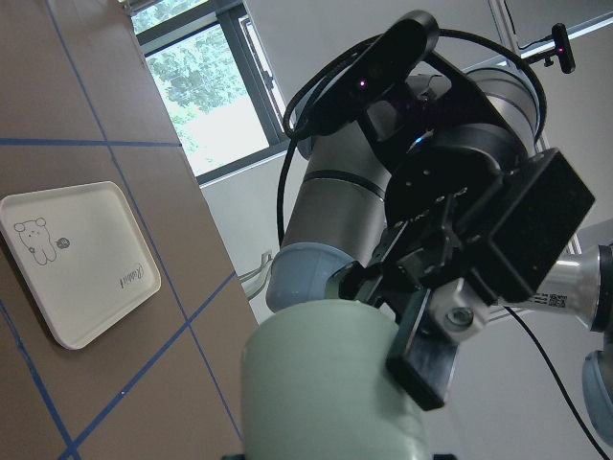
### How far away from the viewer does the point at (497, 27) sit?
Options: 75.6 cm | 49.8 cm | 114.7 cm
114.7 cm

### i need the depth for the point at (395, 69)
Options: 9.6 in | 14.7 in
9.6 in

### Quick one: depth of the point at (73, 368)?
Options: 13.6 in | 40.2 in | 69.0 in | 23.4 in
23.4 in

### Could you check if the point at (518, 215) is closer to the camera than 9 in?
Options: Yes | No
Yes

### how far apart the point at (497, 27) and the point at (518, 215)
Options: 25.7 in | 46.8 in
46.8 in

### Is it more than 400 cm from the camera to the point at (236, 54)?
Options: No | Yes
No

